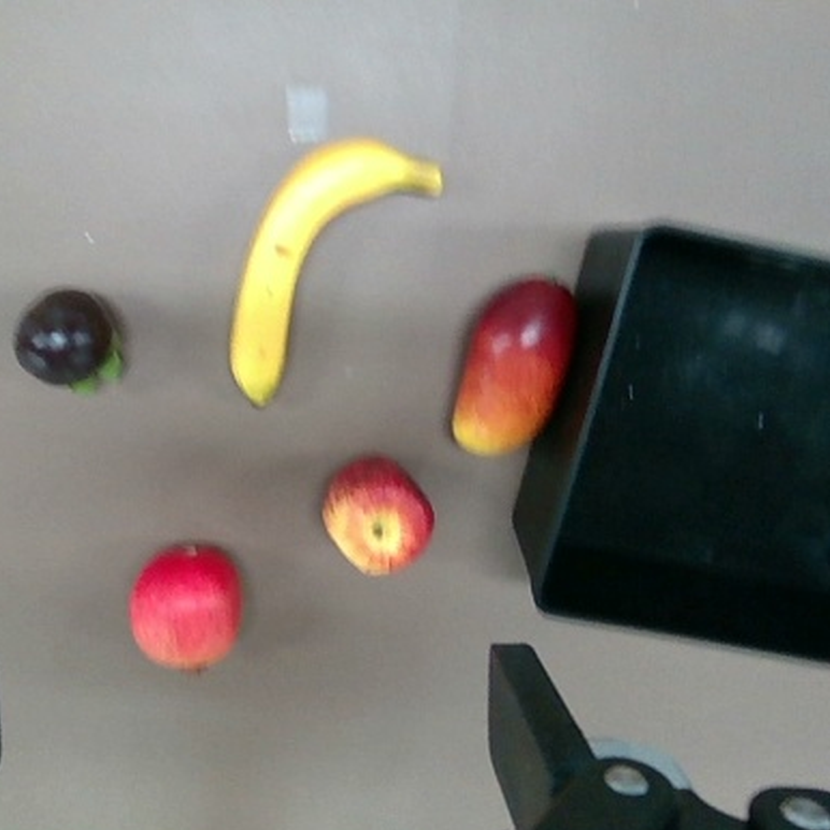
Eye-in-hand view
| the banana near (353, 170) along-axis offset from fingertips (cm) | 34.6 |
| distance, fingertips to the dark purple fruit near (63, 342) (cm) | 37.1 |
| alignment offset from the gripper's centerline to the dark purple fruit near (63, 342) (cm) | left: 13.4 and up: 3.7 |
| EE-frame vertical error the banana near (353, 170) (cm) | up: 14.0 |
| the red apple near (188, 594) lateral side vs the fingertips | left |
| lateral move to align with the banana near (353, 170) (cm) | right: 4.1 |
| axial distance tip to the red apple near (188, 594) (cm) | 36.1 |
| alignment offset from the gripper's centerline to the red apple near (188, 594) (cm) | left: 6.3 and down: 12.6 |
